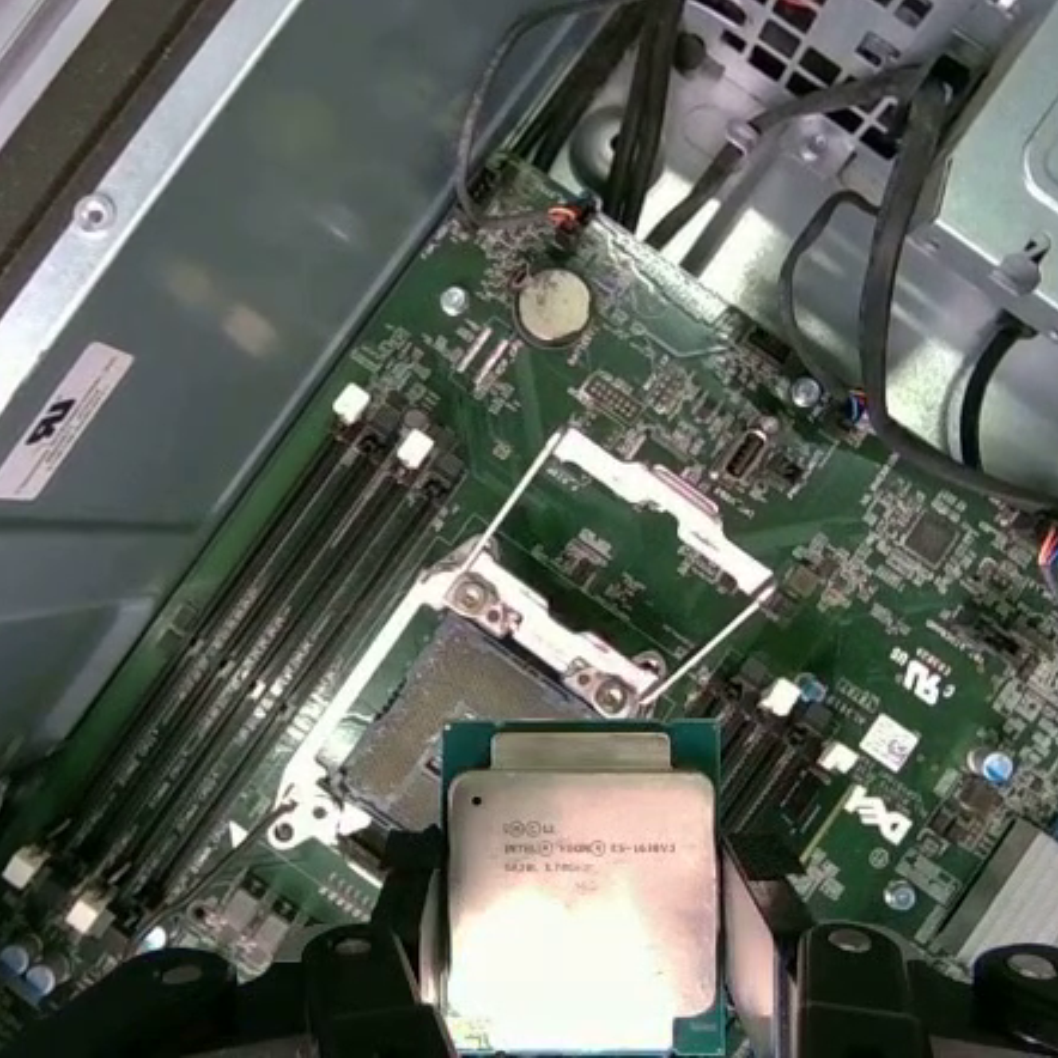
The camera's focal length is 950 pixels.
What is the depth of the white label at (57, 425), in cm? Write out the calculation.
Actual size ≈ 3.0 cm
Endpoints: (7, 498), (113, 348)
Size in the image = √((113 - 7)² + (498 - 348)²) = 184 px
Distance from the camera = focal length · actual size / size in the image = 950 · 3.0 / 184 = 15.5 cm
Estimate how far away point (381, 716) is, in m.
0.257
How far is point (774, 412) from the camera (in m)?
0.263
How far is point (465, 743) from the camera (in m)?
0.151
